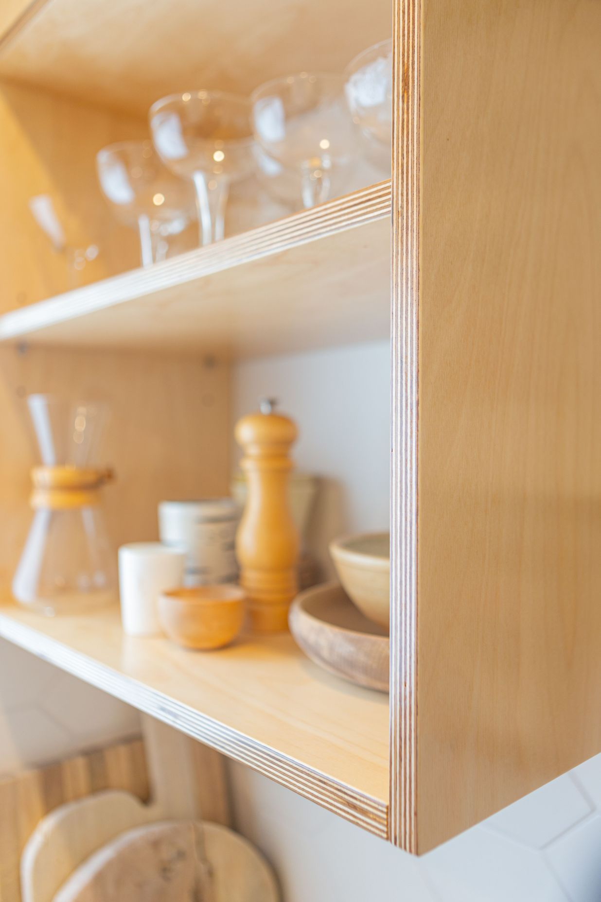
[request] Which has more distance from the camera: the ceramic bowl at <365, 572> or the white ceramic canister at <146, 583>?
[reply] the white ceramic canister
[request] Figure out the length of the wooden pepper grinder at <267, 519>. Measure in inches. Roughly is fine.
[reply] 9 in
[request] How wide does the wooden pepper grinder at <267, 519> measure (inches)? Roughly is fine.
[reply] 2 in
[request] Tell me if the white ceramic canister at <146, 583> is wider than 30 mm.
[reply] yes
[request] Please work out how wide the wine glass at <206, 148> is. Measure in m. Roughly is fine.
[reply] 0.08 m
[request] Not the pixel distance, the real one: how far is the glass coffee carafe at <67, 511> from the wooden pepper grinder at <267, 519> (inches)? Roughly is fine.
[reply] 9 in
